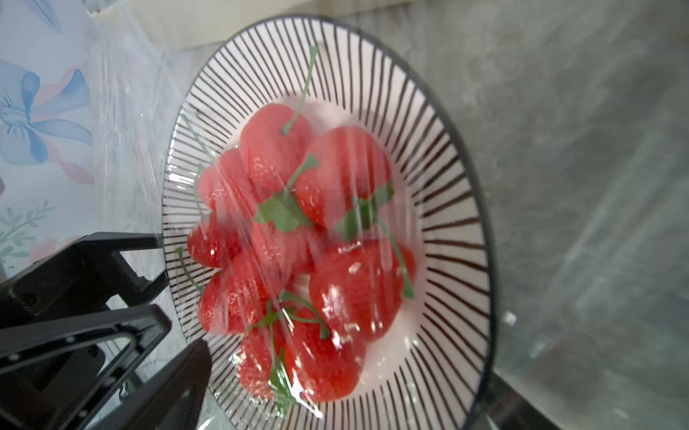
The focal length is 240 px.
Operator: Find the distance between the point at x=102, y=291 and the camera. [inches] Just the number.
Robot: 6.9
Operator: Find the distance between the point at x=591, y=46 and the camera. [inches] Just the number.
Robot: 3.1
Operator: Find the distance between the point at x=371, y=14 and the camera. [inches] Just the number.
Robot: 4.6
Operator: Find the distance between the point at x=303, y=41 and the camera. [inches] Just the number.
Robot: 4.1
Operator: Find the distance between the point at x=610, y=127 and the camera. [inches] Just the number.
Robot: 3.1
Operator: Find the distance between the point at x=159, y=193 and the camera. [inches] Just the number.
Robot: 10.5
